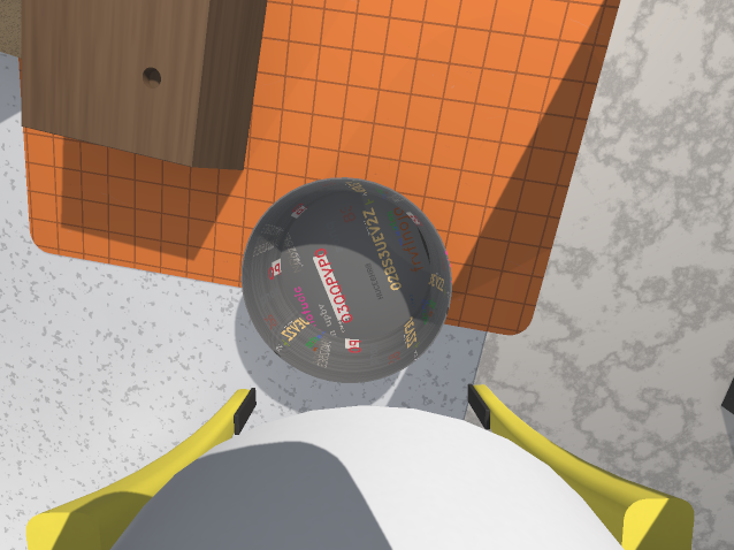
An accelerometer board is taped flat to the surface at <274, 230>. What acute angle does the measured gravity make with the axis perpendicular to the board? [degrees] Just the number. 77
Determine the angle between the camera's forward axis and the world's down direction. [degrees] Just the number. 15
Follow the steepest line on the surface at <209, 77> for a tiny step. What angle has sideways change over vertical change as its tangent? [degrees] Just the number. 0
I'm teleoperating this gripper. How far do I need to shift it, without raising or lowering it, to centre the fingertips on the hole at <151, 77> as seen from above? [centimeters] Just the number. 18.7
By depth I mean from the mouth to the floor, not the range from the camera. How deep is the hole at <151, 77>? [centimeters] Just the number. 0.6
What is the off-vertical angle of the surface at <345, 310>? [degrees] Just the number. 90
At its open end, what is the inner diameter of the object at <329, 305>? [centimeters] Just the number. 14.2
